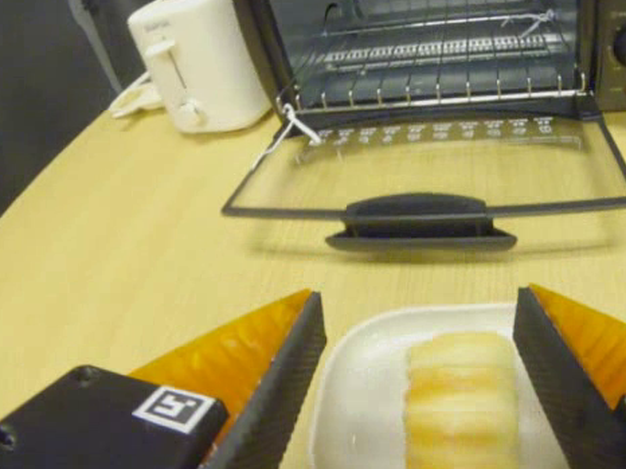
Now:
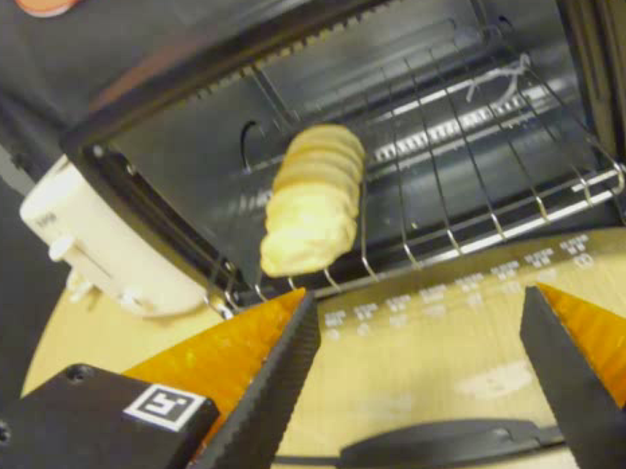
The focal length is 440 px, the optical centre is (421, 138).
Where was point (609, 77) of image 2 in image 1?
[595, 25]
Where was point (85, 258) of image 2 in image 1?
[170, 65]
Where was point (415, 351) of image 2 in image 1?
[407, 173]
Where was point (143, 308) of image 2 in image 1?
[195, 119]
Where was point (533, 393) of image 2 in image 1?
[481, 210]
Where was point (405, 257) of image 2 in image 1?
[427, 101]
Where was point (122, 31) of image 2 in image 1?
out of view
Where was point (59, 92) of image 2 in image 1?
out of view
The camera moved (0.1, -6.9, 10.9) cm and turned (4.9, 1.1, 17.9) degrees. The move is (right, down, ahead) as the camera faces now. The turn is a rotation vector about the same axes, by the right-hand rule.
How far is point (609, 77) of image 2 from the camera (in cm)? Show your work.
Same point in image 1: (595, 25)
Lens distortion: too large to triangulate
Depth ≈ 18.4 cm
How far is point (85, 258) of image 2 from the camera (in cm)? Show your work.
Same point in image 1: (170, 65)
Lens distortion: too large to triangulate
Depth ≈ 24.7 cm
